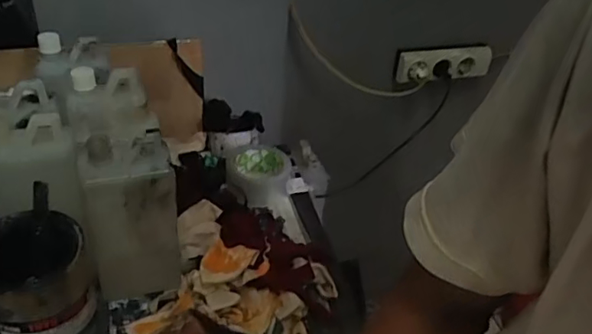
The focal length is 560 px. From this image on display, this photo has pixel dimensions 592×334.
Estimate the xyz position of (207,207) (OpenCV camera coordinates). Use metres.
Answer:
(-0.119, 0.055, 0.747)

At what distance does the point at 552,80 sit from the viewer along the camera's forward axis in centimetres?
28.6

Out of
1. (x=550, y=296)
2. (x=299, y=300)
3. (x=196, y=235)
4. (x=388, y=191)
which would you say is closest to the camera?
(x=550, y=296)

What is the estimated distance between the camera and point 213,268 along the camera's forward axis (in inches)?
26.10

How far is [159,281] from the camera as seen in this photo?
2.481 feet

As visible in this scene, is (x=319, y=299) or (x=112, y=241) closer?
(x=112, y=241)

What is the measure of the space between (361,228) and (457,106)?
340mm

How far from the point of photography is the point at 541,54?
29.6 cm

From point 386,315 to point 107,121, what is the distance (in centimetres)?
37.5

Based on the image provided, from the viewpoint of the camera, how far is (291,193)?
2.867ft

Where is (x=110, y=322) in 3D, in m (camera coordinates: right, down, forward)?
(-0.214, 0.180, 0.643)

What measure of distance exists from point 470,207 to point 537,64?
0.09 metres

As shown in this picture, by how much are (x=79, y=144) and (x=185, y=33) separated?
57.9 cm

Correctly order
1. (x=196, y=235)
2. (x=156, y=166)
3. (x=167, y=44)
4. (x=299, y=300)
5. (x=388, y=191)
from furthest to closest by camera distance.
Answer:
1. (x=388, y=191)
2. (x=167, y=44)
3. (x=196, y=235)
4. (x=299, y=300)
5. (x=156, y=166)

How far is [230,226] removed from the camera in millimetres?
748

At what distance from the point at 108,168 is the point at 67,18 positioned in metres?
0.49

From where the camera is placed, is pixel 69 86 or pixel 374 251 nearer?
pixel 69 86

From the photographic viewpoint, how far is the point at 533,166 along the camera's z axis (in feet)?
0.99

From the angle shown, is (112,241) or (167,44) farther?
(167,44)

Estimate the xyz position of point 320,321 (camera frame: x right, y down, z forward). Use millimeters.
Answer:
(30, 187, 675)

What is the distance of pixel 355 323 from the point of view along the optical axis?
0.69 m

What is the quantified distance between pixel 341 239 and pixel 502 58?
507mm

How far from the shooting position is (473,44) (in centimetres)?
105.6
